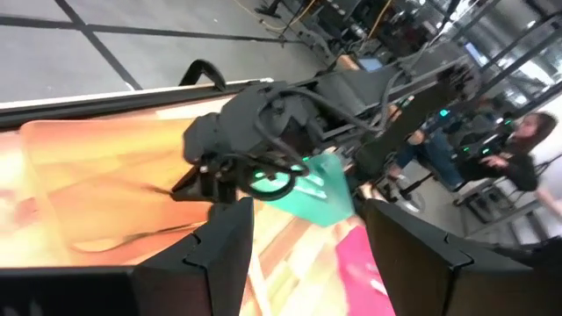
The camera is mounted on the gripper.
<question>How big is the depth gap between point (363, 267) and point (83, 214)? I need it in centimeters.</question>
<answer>17.2 cm</answer>
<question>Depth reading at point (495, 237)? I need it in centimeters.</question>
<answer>348.9 cm</answer>
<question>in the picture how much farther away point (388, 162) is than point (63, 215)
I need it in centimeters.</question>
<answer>31.6 cm</answer>
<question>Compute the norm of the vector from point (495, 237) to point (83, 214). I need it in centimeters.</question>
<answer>435.6 cm</answer>
